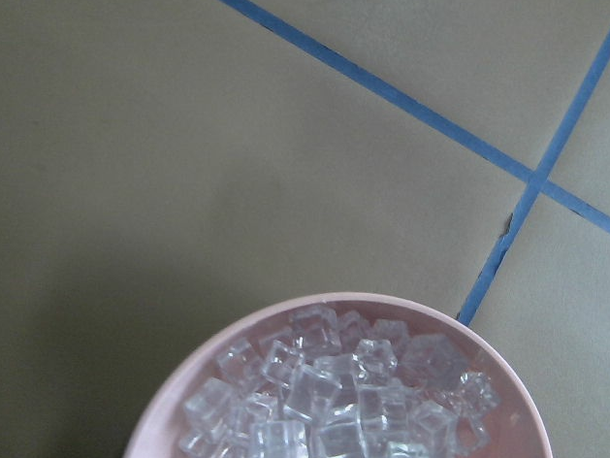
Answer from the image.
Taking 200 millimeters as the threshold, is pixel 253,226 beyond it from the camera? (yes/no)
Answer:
yes
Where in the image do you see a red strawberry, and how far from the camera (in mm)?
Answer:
red strawberry not visible
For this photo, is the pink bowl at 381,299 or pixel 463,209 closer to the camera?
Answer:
the pink bowl at 381,299
